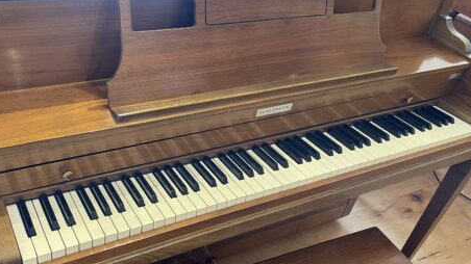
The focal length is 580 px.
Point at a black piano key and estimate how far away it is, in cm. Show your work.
Pixel: (26, 218)
Edge pixels: (20, 200), (31, 236)
Span in pixels = √((31 − 20)² + (236 − 200)²) = 38 px
Actual span ≈ 6.7 cm
Depth = focal length × actual span ÷ span in pixels = 580 × 6.7 ÷ 38 = 102.3 cm
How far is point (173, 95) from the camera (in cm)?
113.5
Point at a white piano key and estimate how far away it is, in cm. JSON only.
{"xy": [22, 237], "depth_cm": 100.0}
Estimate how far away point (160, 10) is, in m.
1.15
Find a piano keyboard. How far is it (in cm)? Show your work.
Pixel: (216, 180)
Edge pixels: (16, 234), (470, 126)
Span in pixels = √((470 − 16)² + (234 − 126)²) = 467 px
Actual span ≈ 93.8 cm
Depth = focal length × actual span ÷ span in pixels = 580 × 93.8 ÷ 467 = 116.5 cm
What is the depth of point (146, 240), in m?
1.07
